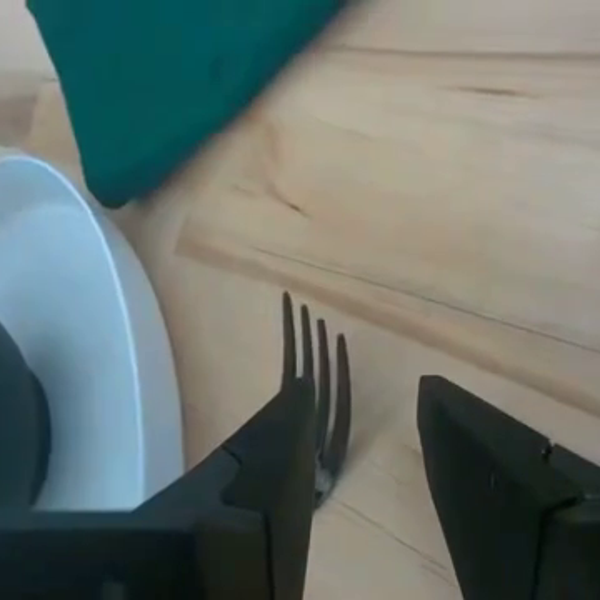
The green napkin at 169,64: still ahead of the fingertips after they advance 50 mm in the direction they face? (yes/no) Yes.
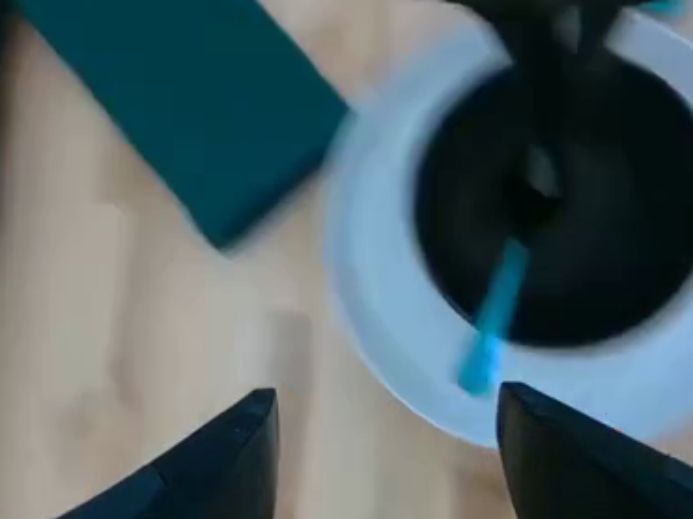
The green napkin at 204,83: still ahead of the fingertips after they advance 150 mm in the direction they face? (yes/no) Yes.
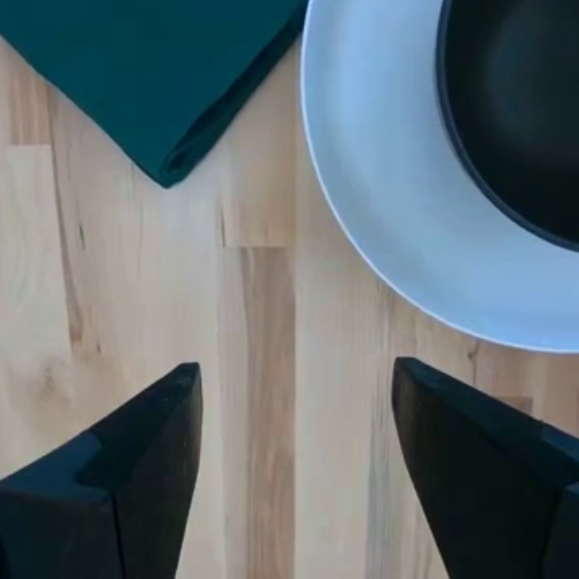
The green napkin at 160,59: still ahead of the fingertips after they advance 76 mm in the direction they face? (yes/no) Yes.
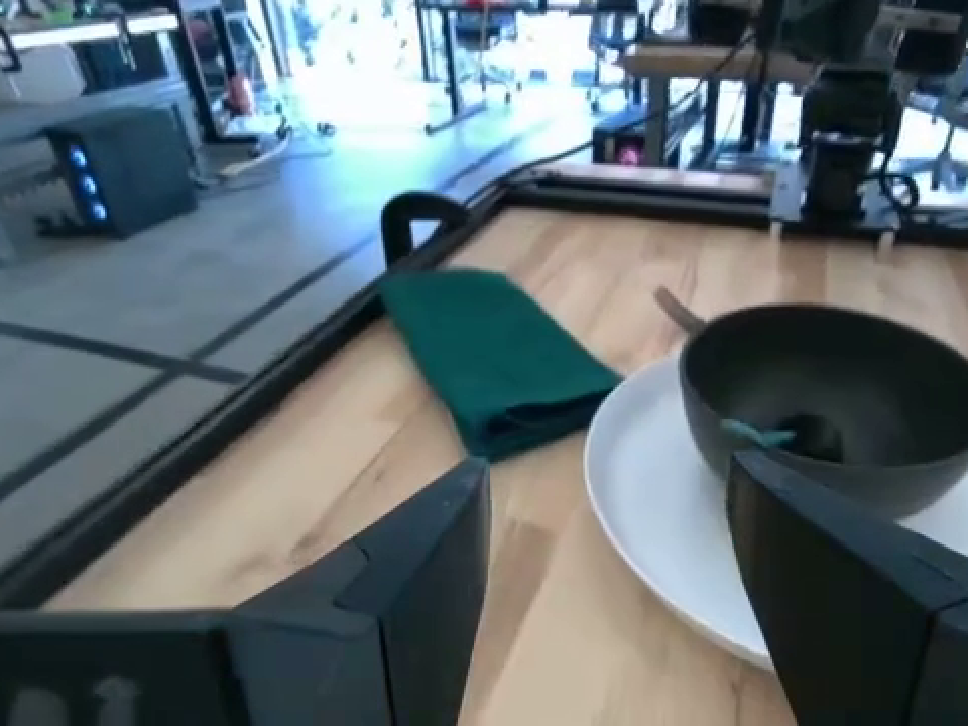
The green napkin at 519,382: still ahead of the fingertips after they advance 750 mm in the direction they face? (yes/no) No.
